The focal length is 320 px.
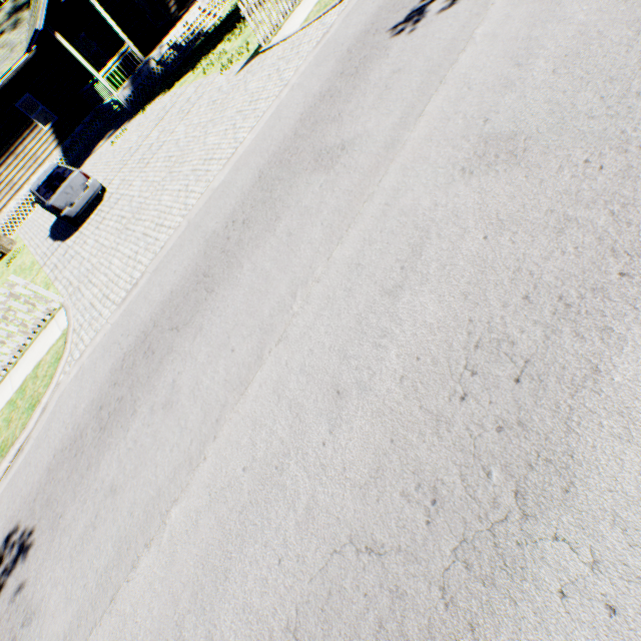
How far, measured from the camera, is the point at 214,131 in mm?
9180

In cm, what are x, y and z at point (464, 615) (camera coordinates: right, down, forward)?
(94, 193, 210)

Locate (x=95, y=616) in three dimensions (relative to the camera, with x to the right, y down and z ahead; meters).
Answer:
(-2.49, 3.27, 3.54)

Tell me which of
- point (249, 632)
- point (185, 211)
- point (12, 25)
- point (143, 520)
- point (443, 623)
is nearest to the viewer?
point (443, 623)

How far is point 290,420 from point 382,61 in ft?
22.2

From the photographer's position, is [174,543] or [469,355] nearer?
[469,355]

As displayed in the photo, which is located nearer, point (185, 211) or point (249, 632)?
point (249, 632)

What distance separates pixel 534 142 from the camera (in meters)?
3.54

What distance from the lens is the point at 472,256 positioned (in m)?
3.27

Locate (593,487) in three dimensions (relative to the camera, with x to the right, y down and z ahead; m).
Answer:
(1.77, 1.08, 2.08)

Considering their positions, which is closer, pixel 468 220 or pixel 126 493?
pixel 468 220

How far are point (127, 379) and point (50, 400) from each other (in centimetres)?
259

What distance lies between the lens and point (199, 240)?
6.50 metres

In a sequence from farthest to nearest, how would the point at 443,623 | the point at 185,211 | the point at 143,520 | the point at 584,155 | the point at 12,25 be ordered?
the point at 12,25
the point at 185,211
the point at 143,520
the point at 584,155
the point at 443,623

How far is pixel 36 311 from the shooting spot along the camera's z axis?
28.0 ft

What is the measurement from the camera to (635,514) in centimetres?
193

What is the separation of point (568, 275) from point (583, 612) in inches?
91.6

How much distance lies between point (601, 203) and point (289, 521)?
4.03m

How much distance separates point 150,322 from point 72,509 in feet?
9.98

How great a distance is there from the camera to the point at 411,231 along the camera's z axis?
12.6 ft

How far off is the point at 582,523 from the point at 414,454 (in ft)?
3.63

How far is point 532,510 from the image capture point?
7.12 ft

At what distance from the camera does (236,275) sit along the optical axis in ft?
17.2
